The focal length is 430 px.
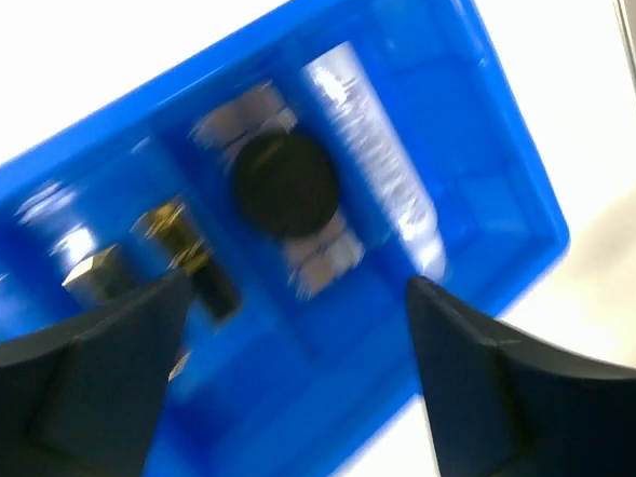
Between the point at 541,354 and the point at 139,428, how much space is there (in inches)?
3.79

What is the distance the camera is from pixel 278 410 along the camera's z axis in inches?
10.44

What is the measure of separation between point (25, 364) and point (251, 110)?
201mm

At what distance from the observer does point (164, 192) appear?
0.779 ft

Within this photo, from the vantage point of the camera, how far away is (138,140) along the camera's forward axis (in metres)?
0.223

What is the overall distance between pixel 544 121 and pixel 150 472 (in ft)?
1.229

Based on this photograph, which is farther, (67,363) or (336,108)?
(336,108)

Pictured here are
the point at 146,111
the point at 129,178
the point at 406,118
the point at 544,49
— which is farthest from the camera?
the point at 544,49

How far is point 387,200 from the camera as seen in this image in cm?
25.0

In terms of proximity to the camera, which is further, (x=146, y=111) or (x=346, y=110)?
(x=346, y=110)

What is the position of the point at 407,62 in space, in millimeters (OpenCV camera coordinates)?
(56, -111, 265)

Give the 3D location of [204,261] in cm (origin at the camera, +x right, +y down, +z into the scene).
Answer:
(-6.4, 1.3, 23.9)

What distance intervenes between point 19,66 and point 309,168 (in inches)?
6.18

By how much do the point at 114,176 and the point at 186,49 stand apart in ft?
0.275

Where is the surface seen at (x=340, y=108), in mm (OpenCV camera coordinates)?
(12, -72, 233)

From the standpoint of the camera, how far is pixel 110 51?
0.226 m

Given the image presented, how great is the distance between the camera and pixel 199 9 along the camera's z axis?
0.790 ft

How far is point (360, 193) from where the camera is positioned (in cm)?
25.0

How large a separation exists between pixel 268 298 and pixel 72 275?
0.365 feet

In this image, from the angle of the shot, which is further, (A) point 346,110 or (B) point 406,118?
(B) point 406,118

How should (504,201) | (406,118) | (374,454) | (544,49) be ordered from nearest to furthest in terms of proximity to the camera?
1. (504,201)
2. (406,118)
3. (374,454)
4. (544,49)

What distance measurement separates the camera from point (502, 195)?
271 mm

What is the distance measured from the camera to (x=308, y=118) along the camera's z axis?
239 mm
